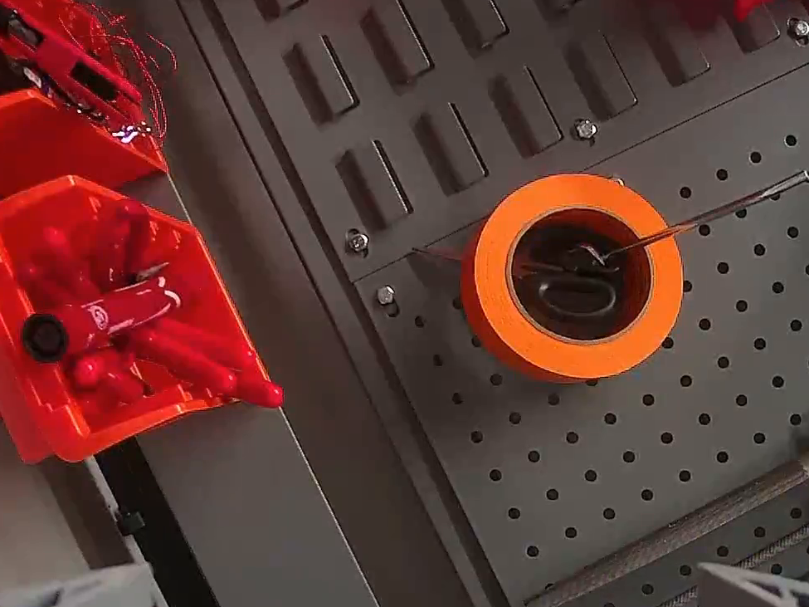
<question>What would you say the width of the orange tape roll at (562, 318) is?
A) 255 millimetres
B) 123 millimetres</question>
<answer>B) 123 millimetres</answer>
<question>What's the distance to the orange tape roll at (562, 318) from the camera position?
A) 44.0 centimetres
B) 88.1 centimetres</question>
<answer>A) 44.0 centimetres</answer>
